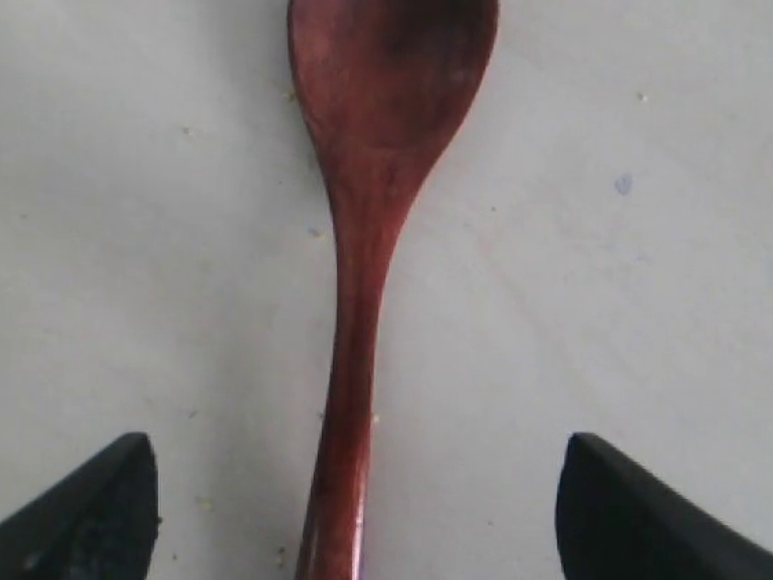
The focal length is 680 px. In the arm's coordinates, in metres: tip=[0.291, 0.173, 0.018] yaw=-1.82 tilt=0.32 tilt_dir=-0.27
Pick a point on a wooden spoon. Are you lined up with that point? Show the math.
Wooden spoon: pixel (387, 69)
Spot straight below the gripper: (359, 450)
Gap right in the image ≈ 0.004 m
Gap up in the image ≈ 0.078 m
Image right, in the arm's axes = (cos(yaw), sin(yaw)) = (cos(-1.82), sin(-1.82)) = (-0.247, -0.969)
Image up, in the arm's axes = (-sin(yaw), cos(yaw)) = (0.969, -0.247)
Move = gap right * image right + gap up * image up = 0.004 * (-0.247, -0.969) + 0.078 * (0.969, -0.247) = (0.075, -0.023) m
Target = tip + move = (0.291, 0.173) + (0.075, -0.023) = (0.366, 0.150) m
Length of the move = sqrt(0.075^2 + (-0.023)^2) = 0.078 m
Lined up (within 0.02 m)? 0.078 >= 0.02, so no
